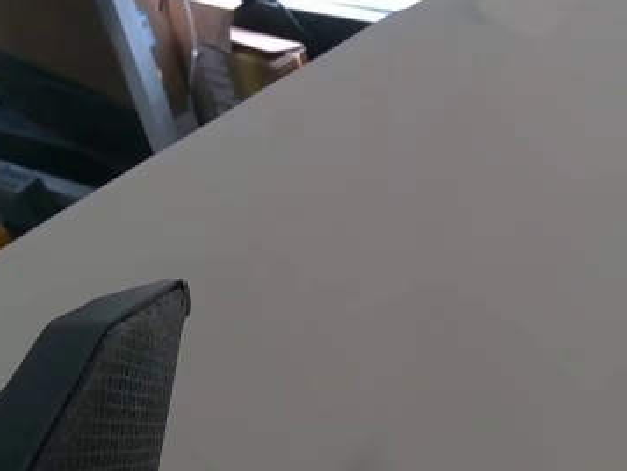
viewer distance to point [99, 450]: 7 cm
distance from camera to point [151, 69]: 115 cm
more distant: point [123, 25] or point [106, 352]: Point [123, 25]
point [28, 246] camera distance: 24 cm
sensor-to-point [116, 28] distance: 109 cm
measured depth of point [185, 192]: 25 cm
